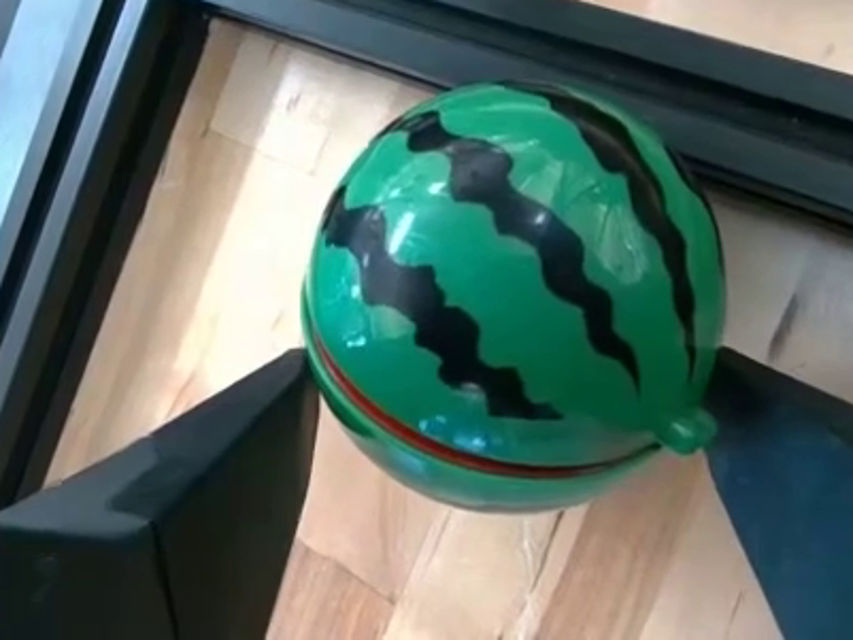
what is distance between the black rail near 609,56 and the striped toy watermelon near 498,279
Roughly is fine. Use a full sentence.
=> The distance from the black rail near 609,56 to the striped toy watermelon near 498,279 is 6 centimeters.
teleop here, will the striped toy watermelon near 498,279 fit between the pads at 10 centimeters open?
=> yes
